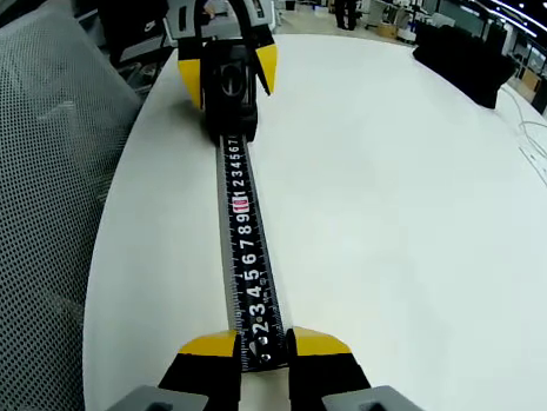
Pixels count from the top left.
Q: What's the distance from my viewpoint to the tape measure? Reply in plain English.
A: About 131 mm.
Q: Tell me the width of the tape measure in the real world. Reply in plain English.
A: Probably around 26 mm.
